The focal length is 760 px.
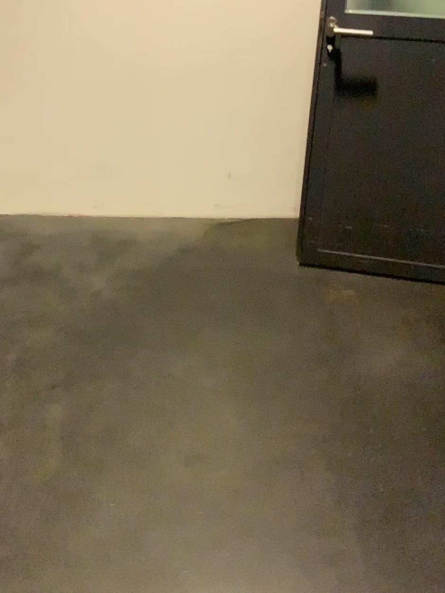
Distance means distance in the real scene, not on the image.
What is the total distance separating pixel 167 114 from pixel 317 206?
822mm

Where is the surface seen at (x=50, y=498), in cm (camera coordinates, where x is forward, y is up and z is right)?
(206, -54, -46)

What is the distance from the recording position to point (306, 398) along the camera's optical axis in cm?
246

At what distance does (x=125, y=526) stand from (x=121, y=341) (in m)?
0.84

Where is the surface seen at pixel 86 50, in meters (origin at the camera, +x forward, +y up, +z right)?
(3.20, 1.07, -0.59)

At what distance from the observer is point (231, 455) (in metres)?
2.23

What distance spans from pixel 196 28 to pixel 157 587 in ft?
7.42

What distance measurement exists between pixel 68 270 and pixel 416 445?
5.15 ft

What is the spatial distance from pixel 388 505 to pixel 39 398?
3.58 ft

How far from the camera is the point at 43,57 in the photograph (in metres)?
3.20

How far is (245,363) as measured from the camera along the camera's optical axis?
2623 millimetres

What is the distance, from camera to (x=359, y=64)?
276 cm

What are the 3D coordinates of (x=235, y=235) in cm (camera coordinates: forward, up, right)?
(347, 28, 6)

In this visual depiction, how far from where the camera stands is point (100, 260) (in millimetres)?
3228

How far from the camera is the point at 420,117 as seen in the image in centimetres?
281

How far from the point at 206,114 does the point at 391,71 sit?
931 millimetres

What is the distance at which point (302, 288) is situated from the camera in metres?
3.06

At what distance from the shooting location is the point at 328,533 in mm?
1999
